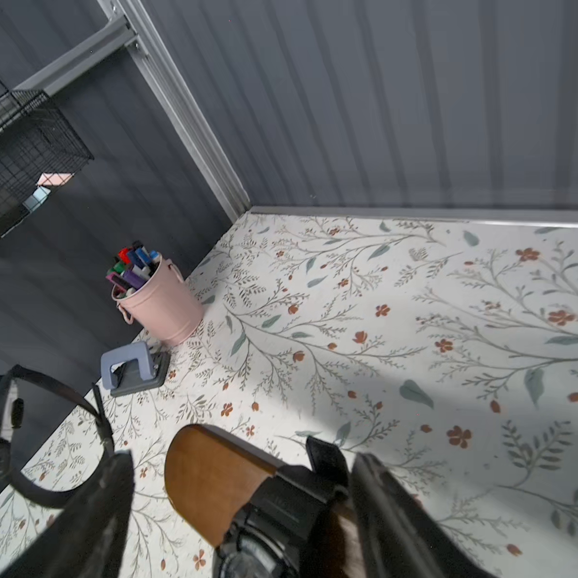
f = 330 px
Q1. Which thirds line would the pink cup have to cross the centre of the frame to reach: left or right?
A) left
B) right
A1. B

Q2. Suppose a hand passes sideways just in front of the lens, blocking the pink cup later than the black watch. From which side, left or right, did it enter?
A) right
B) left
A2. A

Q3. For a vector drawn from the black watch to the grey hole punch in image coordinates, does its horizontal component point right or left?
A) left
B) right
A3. A

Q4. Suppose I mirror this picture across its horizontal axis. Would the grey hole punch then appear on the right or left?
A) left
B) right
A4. A

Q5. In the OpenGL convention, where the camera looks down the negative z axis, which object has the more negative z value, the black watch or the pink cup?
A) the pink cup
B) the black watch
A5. A

